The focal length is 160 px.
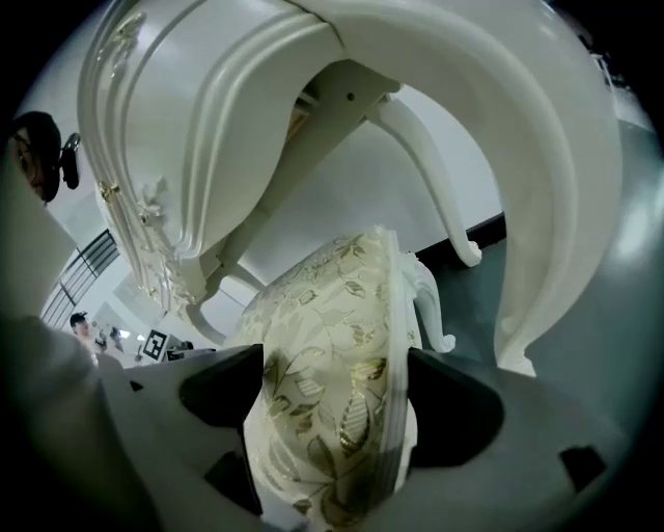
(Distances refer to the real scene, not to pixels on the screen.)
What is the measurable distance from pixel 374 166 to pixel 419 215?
203mm

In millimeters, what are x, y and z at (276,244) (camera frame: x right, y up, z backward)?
(-246, 114, -671)

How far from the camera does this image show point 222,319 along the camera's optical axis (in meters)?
1.215

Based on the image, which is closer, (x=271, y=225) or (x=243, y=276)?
(x=271, y=225)

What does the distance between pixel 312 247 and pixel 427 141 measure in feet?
1.675

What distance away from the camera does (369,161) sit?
375mm

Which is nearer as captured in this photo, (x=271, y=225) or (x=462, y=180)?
(x=462, y=180)

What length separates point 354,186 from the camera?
435mm

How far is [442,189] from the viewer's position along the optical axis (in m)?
0.296

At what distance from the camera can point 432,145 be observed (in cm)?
24.2

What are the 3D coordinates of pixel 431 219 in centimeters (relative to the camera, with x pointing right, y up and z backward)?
(31.2, 15.9, -43.3)

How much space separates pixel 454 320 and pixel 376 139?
0.547m

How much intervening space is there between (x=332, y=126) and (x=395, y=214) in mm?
309

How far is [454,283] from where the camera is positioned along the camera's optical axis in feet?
1.445

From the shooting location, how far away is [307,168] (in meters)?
0.344

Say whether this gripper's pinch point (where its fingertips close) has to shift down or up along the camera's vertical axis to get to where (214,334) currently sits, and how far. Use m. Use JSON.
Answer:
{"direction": "down", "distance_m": 0.227}

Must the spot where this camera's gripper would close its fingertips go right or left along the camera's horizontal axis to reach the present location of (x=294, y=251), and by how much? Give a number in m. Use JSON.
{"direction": "left", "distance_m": 0.158}

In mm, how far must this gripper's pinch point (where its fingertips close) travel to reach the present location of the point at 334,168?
463

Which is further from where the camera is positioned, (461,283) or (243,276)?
(243,276)

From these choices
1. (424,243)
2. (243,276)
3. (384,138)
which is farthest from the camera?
(243,276)

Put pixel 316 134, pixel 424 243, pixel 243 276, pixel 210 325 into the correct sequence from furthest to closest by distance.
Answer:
pixel 243 276 > pixel 210 325 > pixel 424 243 > pixel 316 134

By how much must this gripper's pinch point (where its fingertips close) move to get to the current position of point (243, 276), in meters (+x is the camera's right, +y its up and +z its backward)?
(-0.473, 0.017, -0.680)

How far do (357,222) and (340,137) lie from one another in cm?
27.2

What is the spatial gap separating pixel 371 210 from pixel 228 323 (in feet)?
4.819

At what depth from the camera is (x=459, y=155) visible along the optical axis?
0.971ft

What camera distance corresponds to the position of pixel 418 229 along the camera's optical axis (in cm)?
46.7

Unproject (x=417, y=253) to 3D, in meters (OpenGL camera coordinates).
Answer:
(0.306, 0.062, -0.518)
